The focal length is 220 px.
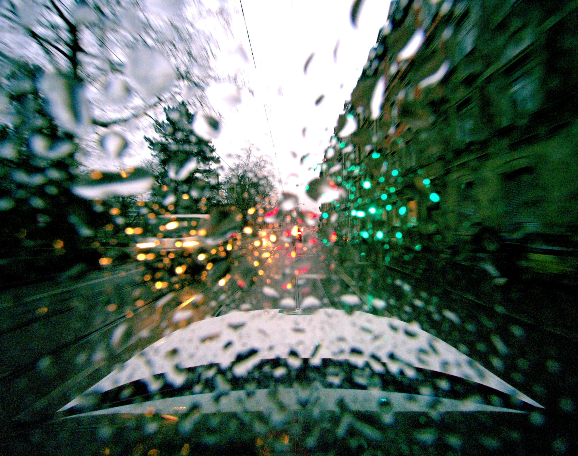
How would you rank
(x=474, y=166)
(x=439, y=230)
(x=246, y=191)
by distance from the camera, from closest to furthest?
(x=474, y=166), (x=439, y=230), (x=246, y=191)

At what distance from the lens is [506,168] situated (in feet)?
22.2

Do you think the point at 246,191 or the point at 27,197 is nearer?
the point at 27,197

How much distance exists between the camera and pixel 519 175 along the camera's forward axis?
6542mm

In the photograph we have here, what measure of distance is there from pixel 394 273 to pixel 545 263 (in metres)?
3.45

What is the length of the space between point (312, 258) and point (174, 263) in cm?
626

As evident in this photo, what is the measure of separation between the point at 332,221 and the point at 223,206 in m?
18.9

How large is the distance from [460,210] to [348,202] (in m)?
5.28

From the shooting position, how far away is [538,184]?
590 centimetres

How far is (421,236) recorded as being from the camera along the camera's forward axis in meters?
11.5

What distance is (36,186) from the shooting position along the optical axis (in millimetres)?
21161

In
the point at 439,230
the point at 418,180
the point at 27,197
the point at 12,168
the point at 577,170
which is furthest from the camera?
the point at 27,197

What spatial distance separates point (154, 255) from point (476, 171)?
1178 cm

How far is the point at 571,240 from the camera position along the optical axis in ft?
14.9

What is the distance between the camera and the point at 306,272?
7529 millimetres

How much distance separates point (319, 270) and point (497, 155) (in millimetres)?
6965

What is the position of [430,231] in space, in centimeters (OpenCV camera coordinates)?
(692, 21, 1093)

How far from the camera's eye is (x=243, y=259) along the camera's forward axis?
10350mm

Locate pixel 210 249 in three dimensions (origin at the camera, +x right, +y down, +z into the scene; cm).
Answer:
(-330, 90, 868)

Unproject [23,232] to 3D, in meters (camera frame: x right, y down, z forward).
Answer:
(-26.06, 0.53, 20.95)

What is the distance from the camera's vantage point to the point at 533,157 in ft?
19.8

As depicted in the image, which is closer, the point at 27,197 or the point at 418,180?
the point at 418,180

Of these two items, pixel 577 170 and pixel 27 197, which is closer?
pixel 577 170
